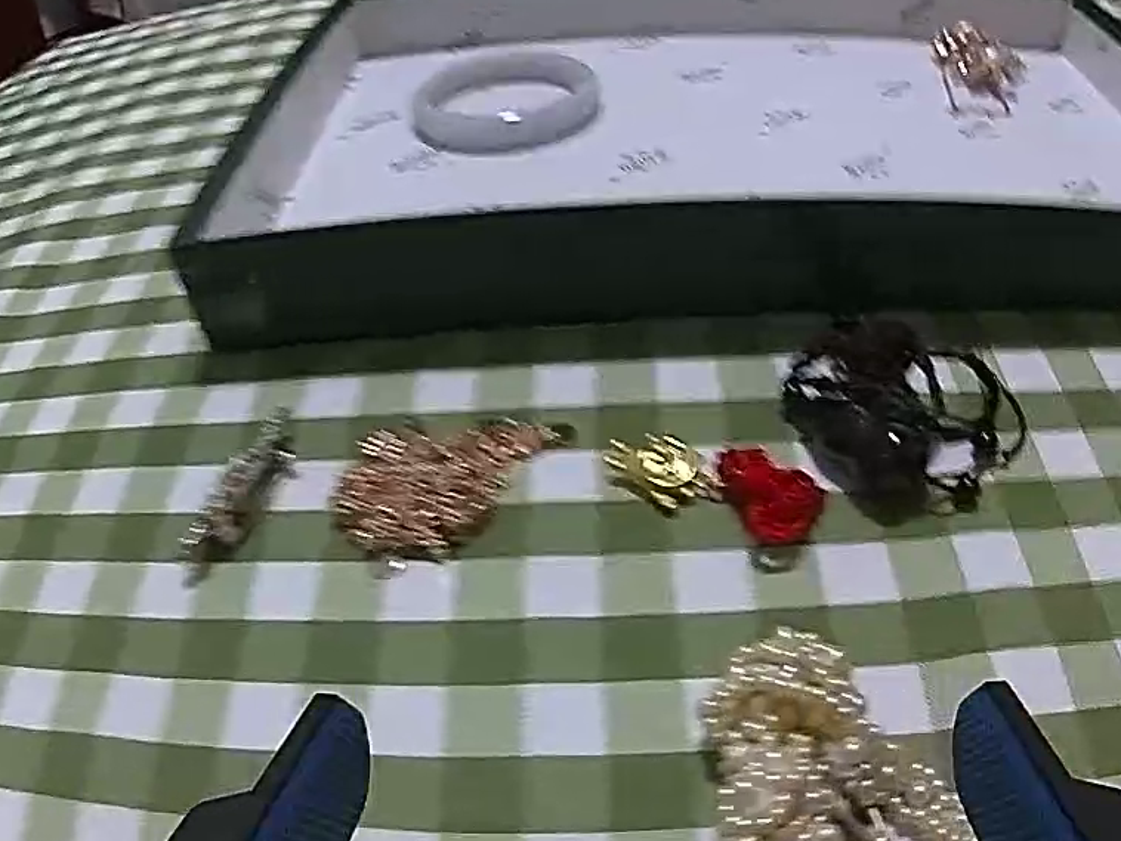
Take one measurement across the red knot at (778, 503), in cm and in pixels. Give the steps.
True size ≈ 2.4 cm
Endpoints: (742, 446), (805, 544)
Apparent size = √((805 − 742)² + (544 − 446)²) = 117 px
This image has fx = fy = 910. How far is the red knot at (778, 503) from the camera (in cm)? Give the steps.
Depth = focal length × true size ÷ apparent size = 910 × 2.4 ÷ 117 = 18.7 cm
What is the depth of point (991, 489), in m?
0.19
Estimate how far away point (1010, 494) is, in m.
0.19
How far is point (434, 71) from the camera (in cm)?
34.4
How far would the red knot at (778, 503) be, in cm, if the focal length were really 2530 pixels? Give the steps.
Depth = focal length × true size ÷ apparent size = 2530 × 2.4 ÷ 117 = 51.9 cm
